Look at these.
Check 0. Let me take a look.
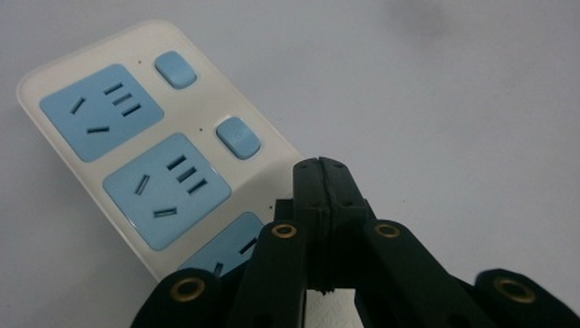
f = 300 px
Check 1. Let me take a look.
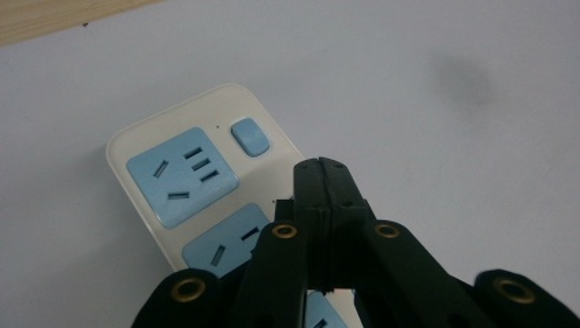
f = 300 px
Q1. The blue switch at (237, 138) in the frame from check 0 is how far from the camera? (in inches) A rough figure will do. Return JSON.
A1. {"estimate_in": 5}

